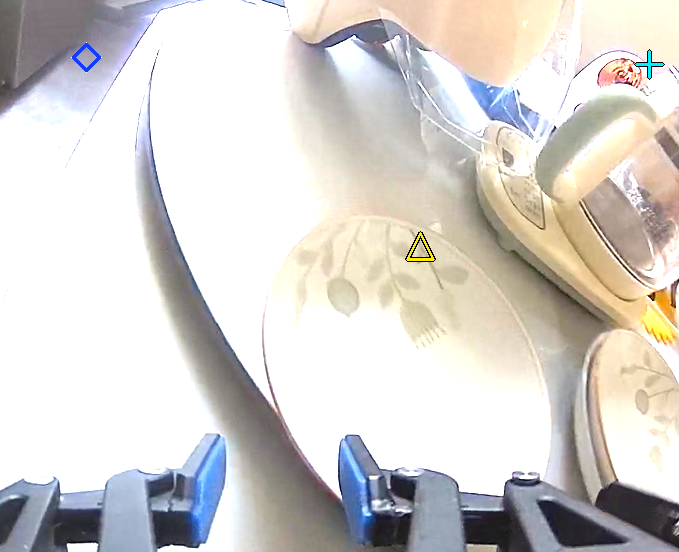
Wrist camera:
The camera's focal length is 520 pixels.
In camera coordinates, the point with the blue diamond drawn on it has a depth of 144.9 cm.
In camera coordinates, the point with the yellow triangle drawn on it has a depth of 32.7 cm.
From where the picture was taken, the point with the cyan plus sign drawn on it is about 155.3 cm away.
